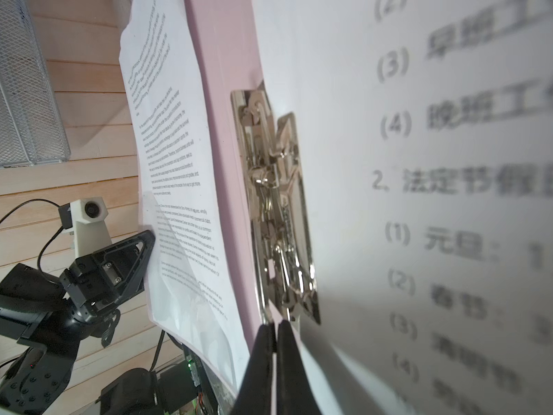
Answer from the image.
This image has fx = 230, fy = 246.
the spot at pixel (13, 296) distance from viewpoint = 27.7 cm.
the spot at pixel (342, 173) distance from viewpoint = 6.2 cm.
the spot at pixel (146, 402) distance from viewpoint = 35.2 cm.
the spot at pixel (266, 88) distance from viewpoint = 8.3 cm.
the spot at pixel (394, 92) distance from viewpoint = 4.5 cm.
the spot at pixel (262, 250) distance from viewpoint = 10.7 cm.
